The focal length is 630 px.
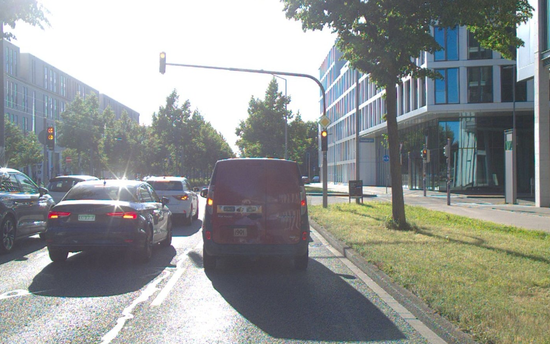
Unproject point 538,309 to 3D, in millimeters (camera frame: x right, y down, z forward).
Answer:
(2770, 1375, 6653)

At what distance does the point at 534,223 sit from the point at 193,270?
1579 centimetres

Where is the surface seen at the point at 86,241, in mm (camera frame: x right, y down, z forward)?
(-3080, 1078, 10283)

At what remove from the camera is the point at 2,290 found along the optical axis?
854 centimetres

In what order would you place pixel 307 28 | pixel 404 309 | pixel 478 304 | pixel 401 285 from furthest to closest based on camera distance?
pixel 307 28 → pixel 401 285 → pixel 404 309 → pixel 478 304

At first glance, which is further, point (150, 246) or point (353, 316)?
point (150, 246)

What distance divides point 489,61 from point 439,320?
162ft

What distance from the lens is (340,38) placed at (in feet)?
59.8

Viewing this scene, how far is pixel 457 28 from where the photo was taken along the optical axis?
50.2 ft

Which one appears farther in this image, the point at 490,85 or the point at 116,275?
the point at 490,85

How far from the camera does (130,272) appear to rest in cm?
1001

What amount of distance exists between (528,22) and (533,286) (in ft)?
29.3

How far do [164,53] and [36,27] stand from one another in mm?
8070

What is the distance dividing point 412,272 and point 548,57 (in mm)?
26038

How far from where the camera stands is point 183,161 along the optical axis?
77.9 m

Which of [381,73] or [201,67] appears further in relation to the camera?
[201,67]

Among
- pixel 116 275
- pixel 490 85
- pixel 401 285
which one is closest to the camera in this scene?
pixel 401 285

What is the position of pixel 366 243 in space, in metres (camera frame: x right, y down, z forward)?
(1.90, 1.40, 13.07)

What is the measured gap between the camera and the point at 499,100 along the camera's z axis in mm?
51839

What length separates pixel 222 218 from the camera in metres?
9.90

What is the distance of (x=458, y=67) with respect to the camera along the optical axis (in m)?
52.4

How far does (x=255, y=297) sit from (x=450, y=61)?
1899 inches

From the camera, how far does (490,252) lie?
1169 centimetres
